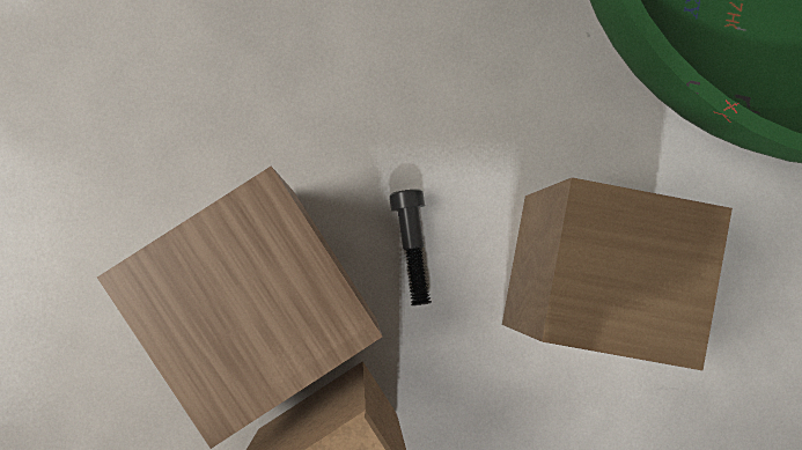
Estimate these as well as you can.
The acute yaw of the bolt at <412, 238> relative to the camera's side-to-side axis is 82°.
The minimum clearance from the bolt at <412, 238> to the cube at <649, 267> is 21 mm.
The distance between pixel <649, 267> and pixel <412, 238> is 58 mm.
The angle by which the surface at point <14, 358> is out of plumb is 90°.
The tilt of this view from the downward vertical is 6°.
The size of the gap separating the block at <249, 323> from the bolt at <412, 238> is 10 mm.
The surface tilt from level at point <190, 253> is 0°.
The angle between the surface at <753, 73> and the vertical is 90°.
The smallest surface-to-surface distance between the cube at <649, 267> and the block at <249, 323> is 35 mm.
